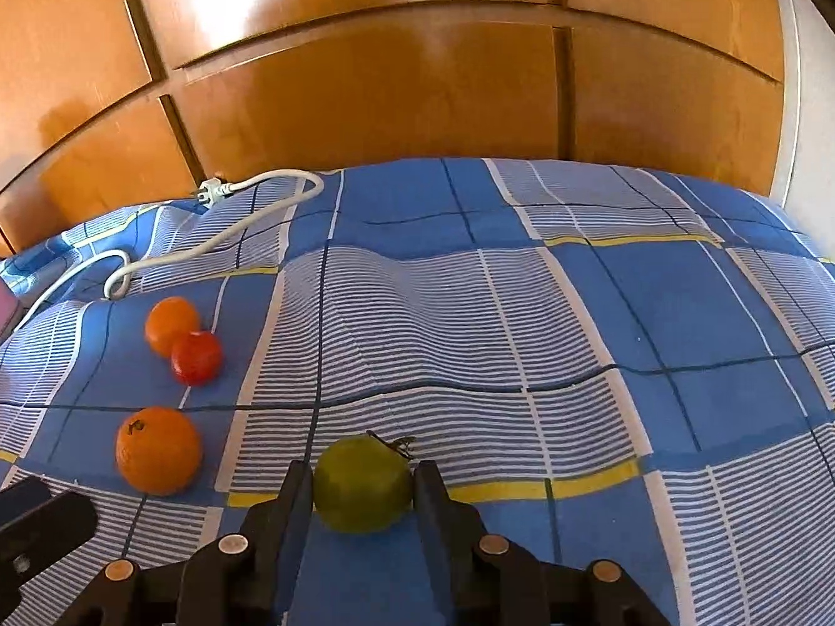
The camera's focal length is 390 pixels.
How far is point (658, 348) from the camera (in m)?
0.146
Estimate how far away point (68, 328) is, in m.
0.246
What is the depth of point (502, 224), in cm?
23.3
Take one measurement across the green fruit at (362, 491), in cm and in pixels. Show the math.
Physical span ≈ 3.3 cm
Endpoints: (362, 534), (364, 433)
Span in the image = √((364 − 362)² + (534 − 433)²) = 101 px
